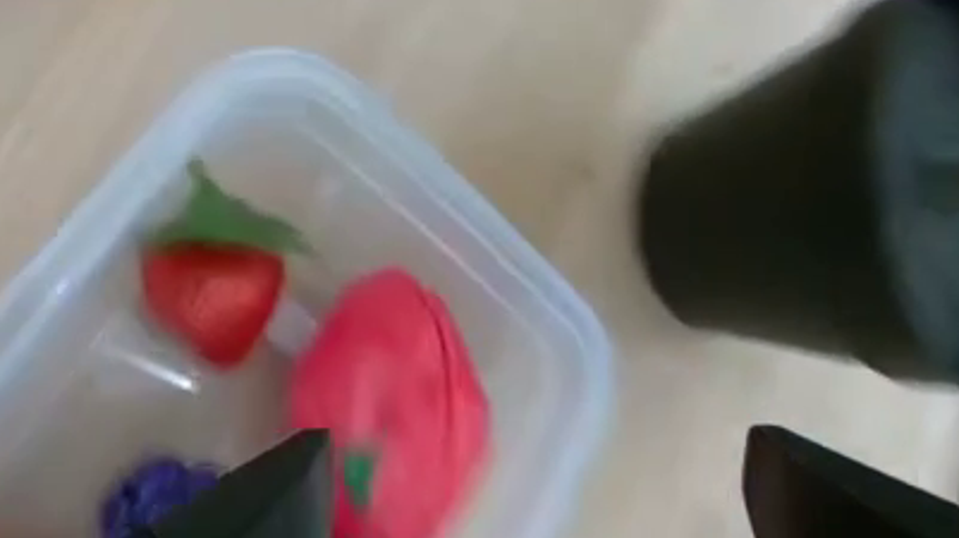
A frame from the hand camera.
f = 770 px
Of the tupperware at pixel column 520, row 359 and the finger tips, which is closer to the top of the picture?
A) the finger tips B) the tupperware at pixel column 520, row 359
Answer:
B) the tupperware at pixel column 520, row 359
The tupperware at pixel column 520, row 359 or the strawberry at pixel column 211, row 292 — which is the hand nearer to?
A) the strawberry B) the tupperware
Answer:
A) the strawberry
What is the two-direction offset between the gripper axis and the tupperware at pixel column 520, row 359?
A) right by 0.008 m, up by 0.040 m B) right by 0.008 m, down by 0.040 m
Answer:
B) right by 0.008 m, down by 0.040 m
